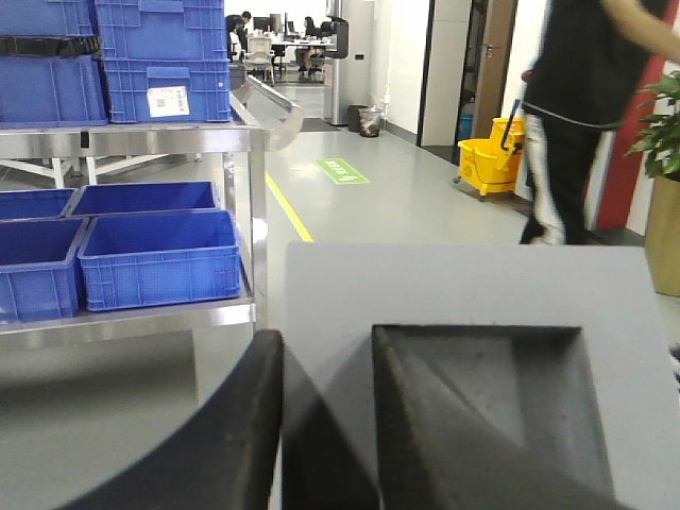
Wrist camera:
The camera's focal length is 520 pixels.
[request] Is the blue bin at column 164, row 257 more than 3 ft wide, edge to edge?
[reply] No.
[request] The blue bin at column 164, row 257 — depth?
[reply] Approx. 4.7 ft.
